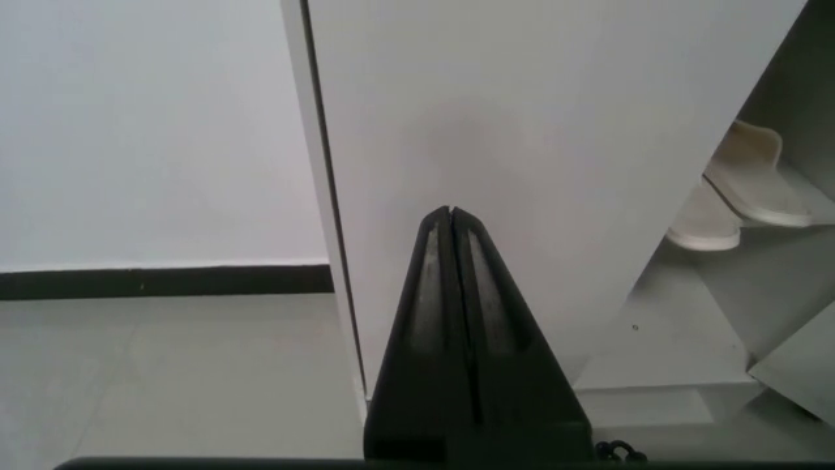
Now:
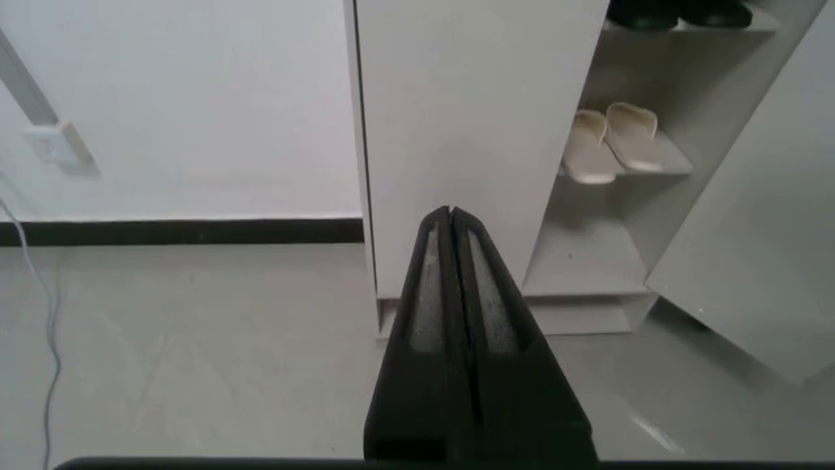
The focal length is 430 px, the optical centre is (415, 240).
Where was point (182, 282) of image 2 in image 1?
[111, 351]
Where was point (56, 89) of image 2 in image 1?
out of view
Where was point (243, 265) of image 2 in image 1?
[193, 326]
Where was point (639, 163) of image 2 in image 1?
[770, 213]
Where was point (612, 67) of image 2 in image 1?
hidden
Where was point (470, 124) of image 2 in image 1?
[515, 168]
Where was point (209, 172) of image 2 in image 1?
[139, 210]
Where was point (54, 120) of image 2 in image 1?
out of view
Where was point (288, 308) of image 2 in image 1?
[248, 391]
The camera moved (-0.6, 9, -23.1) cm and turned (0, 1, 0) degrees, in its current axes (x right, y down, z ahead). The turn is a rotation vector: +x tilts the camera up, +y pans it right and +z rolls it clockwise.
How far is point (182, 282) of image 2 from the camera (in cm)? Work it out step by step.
Match in image 1: (111, 351)
Lens distortion: small
Without the rotation = (111, 351) rotated by (0, -1, 0) degrees = (100, 352)
Parallax in x = 100 - 182 = -82 px
Pixels from centre = 100 - 415 = -315 px
Depth = (focal length * move right - pixels from centre * move ahead) / parallax = (430 * (-0.6) - (-315) * (-23.1)) / (-82) = (-258 - 7276.5) / (-82) = -7534.5 / (-82) = 91.9 cm
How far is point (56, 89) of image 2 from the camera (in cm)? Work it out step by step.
Match in image 1: out of view, so can't triangulate
Estimated depth ~ 72.8 cm
